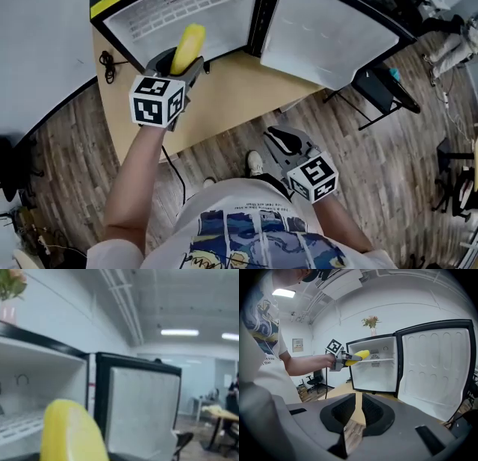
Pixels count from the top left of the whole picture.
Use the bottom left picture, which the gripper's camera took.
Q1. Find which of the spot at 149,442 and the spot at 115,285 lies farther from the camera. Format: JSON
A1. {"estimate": "spot at 115,285"}

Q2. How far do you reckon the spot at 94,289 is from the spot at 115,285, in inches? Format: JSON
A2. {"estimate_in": 18}

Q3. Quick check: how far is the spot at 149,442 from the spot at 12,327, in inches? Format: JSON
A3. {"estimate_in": 21}

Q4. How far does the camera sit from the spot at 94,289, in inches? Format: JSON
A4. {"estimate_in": 87}

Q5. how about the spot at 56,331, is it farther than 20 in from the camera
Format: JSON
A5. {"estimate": true}

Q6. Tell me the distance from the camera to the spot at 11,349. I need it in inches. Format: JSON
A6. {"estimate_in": 5}

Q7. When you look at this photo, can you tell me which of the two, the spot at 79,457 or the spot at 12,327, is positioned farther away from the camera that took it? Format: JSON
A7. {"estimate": "spot at 12,327"}

